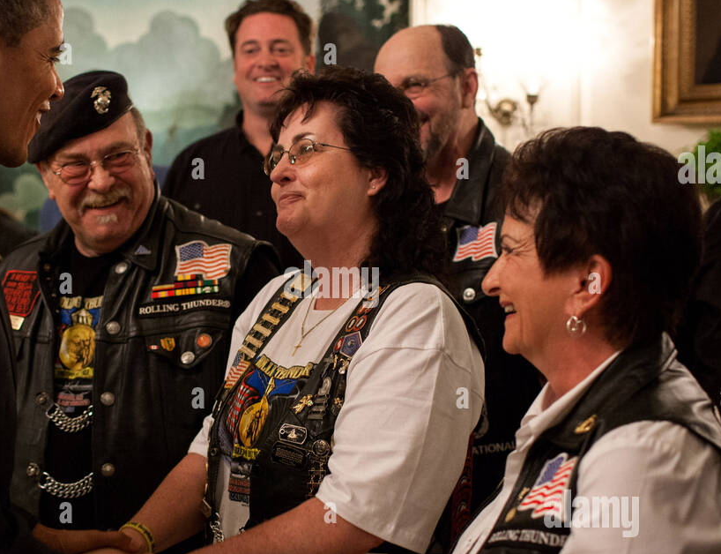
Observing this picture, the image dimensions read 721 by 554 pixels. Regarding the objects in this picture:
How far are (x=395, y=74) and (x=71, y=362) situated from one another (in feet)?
4.63

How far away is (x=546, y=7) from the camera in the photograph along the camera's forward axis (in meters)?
5.98

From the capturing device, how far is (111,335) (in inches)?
102

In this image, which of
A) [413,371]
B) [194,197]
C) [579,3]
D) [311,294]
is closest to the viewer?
[413,371]

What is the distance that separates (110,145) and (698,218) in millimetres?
1612

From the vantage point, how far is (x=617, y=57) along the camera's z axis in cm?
586

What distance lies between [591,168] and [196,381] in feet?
4.34

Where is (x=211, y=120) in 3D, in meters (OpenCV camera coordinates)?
(-1.00, -1.05, 6.83)

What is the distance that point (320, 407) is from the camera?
1953mm

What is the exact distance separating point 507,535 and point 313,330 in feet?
2.46

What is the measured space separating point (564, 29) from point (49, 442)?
434cm

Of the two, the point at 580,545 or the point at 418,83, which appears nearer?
the point at 580,545

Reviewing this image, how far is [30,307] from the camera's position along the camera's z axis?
272cm

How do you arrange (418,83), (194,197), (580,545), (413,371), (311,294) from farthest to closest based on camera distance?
1. (194,197)
2. (418,83)
3. (311,294)
4. (413,371)
5. (580,545)

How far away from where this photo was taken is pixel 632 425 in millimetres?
1393

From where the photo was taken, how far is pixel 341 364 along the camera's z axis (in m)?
1.96

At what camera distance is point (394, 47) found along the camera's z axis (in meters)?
3.35

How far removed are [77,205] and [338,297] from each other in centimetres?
91

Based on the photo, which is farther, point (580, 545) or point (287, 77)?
point (287, 77)

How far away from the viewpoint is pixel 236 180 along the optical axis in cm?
383

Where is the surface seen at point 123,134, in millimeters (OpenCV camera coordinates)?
(-633, -380, 2694)

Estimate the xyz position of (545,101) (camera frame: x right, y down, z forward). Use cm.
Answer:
(108, -102, 599)

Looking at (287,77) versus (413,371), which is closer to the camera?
(413,371)
